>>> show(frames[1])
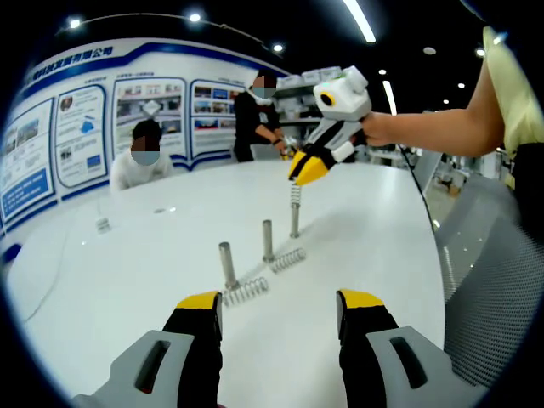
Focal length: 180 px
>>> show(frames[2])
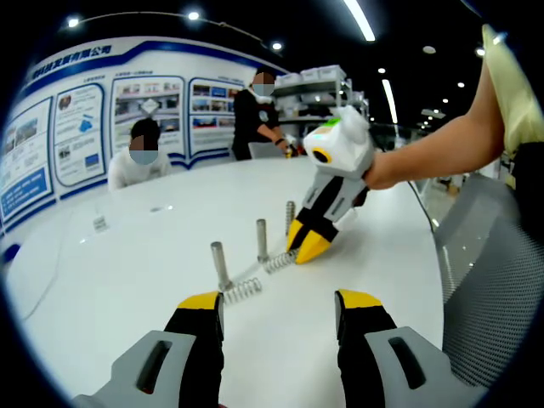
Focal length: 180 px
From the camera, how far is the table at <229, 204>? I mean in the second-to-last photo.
0.458m

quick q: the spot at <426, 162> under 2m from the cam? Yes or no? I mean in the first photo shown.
Yes

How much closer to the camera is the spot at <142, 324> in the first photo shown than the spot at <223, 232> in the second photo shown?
0.189m

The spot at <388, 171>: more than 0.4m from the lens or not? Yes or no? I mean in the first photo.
Yes

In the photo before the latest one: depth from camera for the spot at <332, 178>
0.751m

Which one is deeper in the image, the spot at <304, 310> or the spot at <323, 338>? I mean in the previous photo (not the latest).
The spot at <304, 310>

